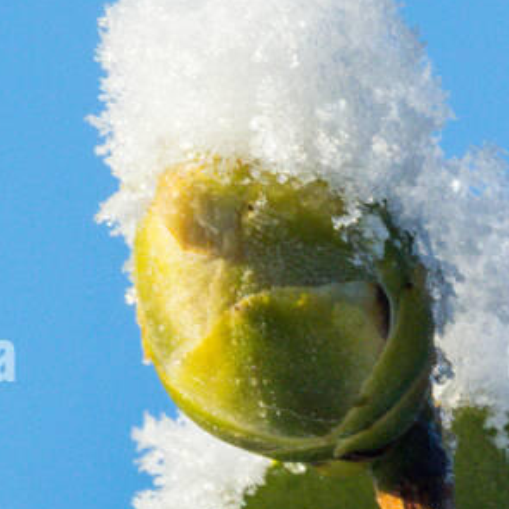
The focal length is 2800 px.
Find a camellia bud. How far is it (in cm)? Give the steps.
Location: (283, 313)
Opposite edges: (156, 199), (408, 427)
Span in the image = √((408 − 156)² + (427 − 199)²) = 340 px
True span ≈ 1.8 cm
Distance from the camera = focal length × true span ÷ span in the image = 2800 × 1.8 ÷ 340 = 14.8 cm
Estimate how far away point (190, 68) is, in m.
0.151
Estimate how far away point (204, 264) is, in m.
0.146
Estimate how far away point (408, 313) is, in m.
0.147
